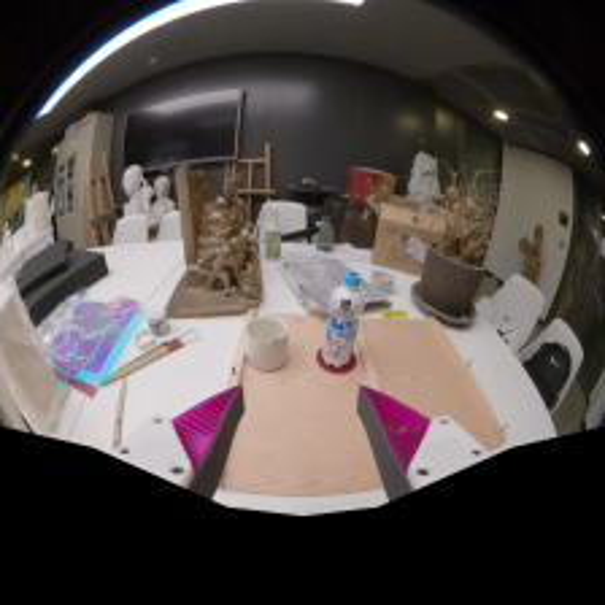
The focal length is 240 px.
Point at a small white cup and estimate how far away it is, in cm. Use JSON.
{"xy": [268, 344], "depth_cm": 43.1}
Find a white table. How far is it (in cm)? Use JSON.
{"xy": [171, 392], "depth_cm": 38.4}
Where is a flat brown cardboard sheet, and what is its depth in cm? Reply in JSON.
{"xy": [325, 406], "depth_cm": 40.6}
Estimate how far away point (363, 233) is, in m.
2.181
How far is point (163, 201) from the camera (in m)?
2.065
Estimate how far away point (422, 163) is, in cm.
188.8
